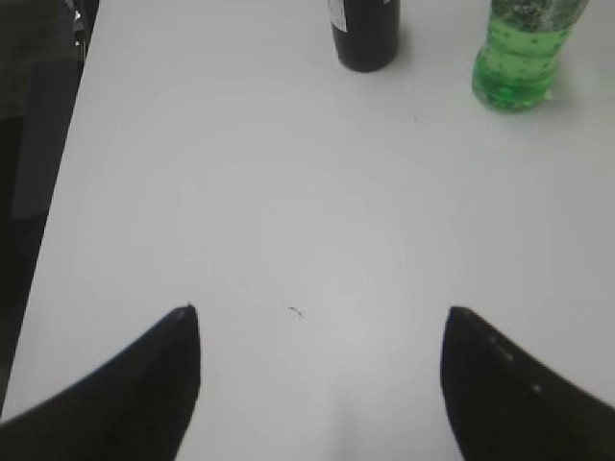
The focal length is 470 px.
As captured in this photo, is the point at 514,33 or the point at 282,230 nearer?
the point at 514,33

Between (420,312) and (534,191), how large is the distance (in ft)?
0.408

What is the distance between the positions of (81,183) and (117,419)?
38.0 cm

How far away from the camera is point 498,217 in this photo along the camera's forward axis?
342 mm

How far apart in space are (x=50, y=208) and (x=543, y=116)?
1.348 ft

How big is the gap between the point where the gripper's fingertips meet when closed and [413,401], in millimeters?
208

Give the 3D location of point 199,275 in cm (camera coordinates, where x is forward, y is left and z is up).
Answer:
(35.7, 8.4, -4.4)

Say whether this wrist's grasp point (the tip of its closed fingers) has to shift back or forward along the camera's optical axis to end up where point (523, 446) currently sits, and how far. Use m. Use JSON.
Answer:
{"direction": "back", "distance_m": 0.042}

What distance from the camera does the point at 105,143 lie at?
42.6cm

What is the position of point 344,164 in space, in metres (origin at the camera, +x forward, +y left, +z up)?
(0.380, -0.027, 0.042)

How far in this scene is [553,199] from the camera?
0.342m

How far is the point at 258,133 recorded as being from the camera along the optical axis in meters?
0.406

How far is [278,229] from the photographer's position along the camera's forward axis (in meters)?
0.364

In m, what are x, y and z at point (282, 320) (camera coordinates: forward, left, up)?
(0.333, 0.020, -0.073)

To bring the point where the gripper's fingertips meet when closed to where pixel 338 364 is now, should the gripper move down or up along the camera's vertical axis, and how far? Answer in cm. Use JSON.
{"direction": "down", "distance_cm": 6.6}

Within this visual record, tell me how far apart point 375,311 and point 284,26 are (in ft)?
0.945

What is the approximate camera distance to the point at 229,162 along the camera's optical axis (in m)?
0.397

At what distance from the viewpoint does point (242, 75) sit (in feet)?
1.430

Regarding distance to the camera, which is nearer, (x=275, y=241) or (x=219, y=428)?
(x=219, y=428)

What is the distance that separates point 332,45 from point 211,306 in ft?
0.846

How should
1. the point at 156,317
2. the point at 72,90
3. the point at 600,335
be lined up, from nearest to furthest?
1. the point at 600,335
2. the point at 156,317
3. the point at 72,90

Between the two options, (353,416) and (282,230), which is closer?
(353,416)

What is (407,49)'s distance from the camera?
420 mm

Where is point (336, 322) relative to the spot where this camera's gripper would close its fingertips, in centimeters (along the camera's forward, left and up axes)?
(20.7, -1.6, -4.1)

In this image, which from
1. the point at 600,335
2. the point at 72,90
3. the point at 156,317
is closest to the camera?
the point at 600,335

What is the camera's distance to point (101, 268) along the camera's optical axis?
1.220ft

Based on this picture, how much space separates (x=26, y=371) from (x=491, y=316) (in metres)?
0.330
